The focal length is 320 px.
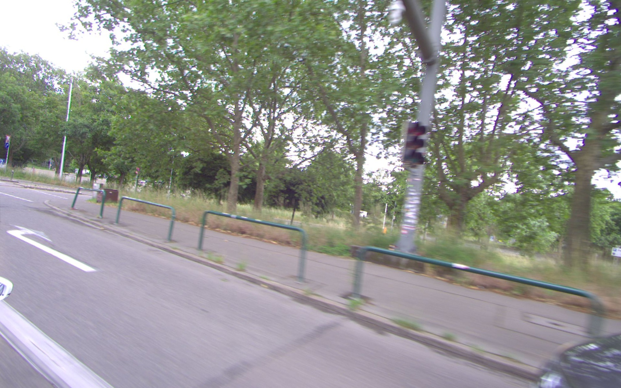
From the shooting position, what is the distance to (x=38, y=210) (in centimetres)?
1170

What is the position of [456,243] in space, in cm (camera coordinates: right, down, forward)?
(379, 104, 839)

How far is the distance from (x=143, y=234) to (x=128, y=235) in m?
0.42

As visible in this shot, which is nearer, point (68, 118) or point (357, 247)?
point (357, 247)

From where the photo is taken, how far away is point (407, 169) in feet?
24.8

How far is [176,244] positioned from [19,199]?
12.3 metres

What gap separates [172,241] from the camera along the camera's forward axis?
27.4 ft

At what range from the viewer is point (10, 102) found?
1362 inches

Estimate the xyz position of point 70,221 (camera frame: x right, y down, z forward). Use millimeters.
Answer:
(-7411, 562, 9779)

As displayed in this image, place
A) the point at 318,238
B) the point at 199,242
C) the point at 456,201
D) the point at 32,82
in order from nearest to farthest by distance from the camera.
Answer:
1. the point at 199,242
2. the point at 318,238
3. the point at 456,201
4. the point at 32,82

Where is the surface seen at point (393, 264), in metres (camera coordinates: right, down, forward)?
(2.09, 1.53, 8.23)

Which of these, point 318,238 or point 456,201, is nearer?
point 318,238

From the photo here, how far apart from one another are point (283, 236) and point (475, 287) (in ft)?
17.6

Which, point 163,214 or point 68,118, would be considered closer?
point 163,214

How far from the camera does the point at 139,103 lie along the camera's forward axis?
1570 cm

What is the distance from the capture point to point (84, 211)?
40.7 ft

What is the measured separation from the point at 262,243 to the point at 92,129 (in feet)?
109

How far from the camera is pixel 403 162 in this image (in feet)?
22.2

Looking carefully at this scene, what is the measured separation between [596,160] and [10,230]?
15.6 m

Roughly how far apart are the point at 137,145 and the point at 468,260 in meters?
20.8

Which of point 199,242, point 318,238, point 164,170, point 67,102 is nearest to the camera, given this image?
point 199,242

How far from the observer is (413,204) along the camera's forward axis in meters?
8.34

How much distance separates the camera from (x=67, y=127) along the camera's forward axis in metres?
33.8
